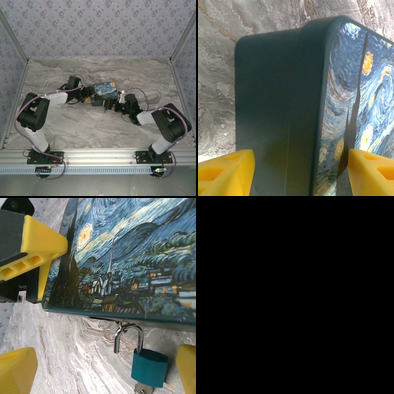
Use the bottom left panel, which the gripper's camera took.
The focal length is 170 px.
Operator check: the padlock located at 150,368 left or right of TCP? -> right
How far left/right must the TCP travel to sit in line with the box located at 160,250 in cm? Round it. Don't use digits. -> right by two centimetres
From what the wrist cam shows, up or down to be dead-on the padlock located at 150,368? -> down
